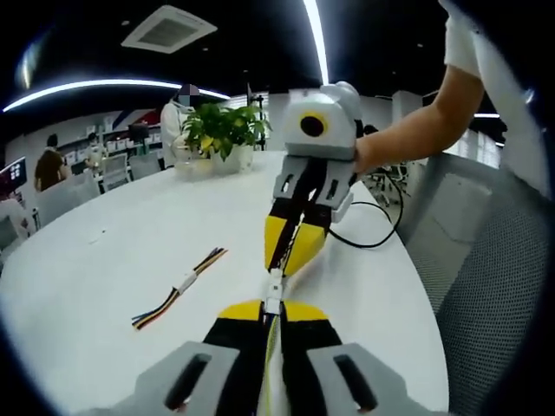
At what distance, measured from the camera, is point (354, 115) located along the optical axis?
15.8 centimetres

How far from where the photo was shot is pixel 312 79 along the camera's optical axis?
13.261 feet

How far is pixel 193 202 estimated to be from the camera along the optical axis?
17.18 inches

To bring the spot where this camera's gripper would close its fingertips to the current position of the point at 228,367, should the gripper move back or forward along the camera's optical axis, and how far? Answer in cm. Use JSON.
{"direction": "back", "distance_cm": 8.2}

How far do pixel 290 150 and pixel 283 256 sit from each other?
11.7 centimetres

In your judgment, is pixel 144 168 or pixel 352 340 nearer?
pixel 352 340

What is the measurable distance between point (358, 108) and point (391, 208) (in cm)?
293.0

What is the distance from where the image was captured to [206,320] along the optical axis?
139 millimetres

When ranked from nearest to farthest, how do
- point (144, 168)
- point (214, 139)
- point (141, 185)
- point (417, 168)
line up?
point (214, 139)
point (141, 185)
point (144, 168)
point (417, 168)

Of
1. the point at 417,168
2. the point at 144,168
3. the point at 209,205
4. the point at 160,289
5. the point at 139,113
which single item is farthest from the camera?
the point at 139,113

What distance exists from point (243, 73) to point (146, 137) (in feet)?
8.727

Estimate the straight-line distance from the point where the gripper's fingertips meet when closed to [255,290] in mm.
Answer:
63

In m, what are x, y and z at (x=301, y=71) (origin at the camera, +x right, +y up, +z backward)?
(0.663, 3.665, -3.573)

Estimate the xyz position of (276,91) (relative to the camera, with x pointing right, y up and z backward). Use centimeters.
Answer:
(2.5, 391.2, -483.7)

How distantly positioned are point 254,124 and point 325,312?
0.727m

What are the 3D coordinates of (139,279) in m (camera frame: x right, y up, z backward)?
(-0.175, -0.083, -0.176)

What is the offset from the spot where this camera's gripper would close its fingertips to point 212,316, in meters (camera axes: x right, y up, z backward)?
(-0.056, -0.044, -0.020)

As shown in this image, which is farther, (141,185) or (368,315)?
(141,185)

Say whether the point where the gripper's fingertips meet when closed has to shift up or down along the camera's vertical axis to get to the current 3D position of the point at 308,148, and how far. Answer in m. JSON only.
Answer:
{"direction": "up", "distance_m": 0.121}

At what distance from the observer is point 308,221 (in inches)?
6.09

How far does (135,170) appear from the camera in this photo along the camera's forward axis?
1965 mm

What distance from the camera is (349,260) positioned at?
21.9 centimetres

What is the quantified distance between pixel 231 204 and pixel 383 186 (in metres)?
3.531

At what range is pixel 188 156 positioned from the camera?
2.479 ft

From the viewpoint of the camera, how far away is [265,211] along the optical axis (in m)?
0.372

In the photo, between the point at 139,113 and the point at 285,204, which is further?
the point at 139,113

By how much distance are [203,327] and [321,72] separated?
456.6cm
